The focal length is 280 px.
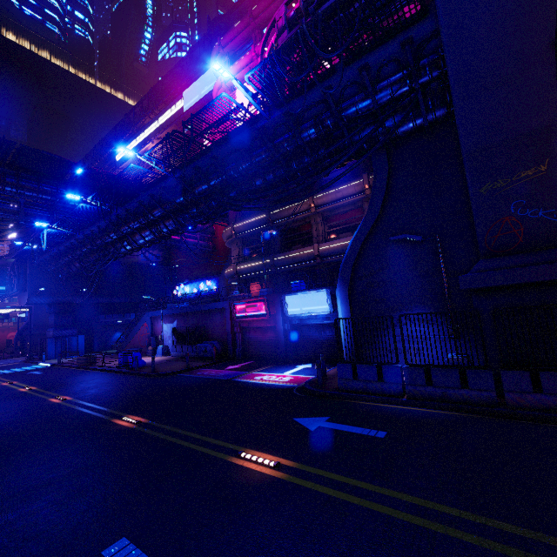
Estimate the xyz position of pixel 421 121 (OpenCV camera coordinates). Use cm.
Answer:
(584, -640, 1135)

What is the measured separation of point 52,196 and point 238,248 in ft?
63.6

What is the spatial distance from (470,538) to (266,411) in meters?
6.88

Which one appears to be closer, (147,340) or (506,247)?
(506,247)

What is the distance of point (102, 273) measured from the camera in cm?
4184

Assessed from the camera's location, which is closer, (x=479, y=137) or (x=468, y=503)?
(x=468, y=503)

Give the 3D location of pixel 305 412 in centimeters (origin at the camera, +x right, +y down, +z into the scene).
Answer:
(93, 458, 949)

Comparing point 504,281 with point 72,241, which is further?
point 72,241

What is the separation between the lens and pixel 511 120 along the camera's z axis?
9125mm

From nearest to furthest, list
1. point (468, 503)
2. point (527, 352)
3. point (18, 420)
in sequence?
1. point (468, 503)
2. point (527, 352)
3. point (18, 420)

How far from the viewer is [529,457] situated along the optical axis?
582 cm

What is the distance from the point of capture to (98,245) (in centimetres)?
2484

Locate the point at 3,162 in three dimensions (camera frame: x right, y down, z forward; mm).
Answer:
(-24294, -10280, 24641)

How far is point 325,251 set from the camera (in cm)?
2411

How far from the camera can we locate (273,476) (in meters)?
5.96

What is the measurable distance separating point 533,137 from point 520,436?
896 centimetres

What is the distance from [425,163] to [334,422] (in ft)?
40.7

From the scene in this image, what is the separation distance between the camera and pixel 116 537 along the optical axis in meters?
4.63

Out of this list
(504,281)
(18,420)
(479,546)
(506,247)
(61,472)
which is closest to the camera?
(479,546)

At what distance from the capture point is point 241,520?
475 cm

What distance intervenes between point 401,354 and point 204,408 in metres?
9.49

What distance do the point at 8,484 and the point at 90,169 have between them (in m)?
29.0

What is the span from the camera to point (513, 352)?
8.68m
